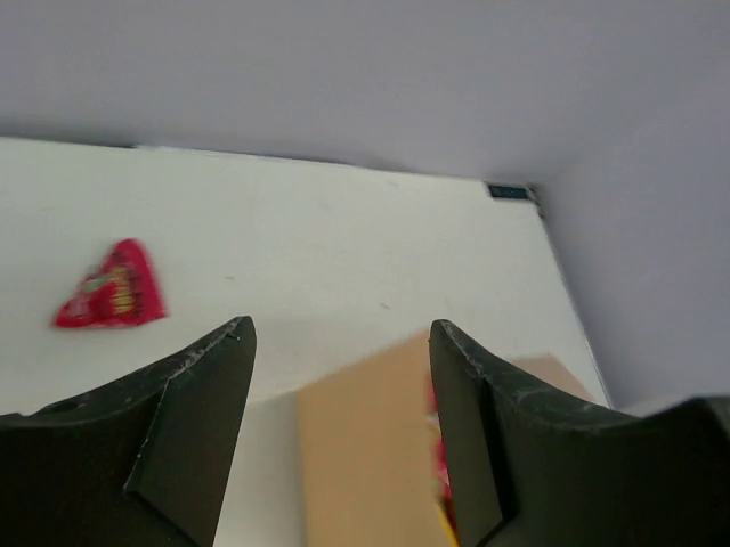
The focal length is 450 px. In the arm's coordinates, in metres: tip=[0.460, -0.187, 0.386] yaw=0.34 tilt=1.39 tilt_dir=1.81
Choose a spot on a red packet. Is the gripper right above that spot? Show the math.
Red packet: pixel (120, 295)
Going straight down, the gripper lands at: (178, 446)
Error right in the image ≈ -0.083 m
Error up in the image ≈ 0.131 m
Image right, in the arm's axes = (cos(yaw), sin(yaw)) = (cos(0.34), sin(0.34)) = (0.943, 0.333)
Image up, in the arm's axes = (-sin(yaw), cos(yaw)) = (-0.333, 0.943)
Move = error right · image right + error up · image up = -0.083 · (0.943, 0.333) + 0.131 · (-0.333, 0.943) = (-0.122, 0.096) m
Target = tip + move = (0.460, -0.187) + (-0.122, 0.096) = (0.338, -0.091) m
Length of the move = √((-0.122)² + 0.096²) = 0.155 m
Lined up (within 0.02 m)? 0.155 ≥ 0.02, so no
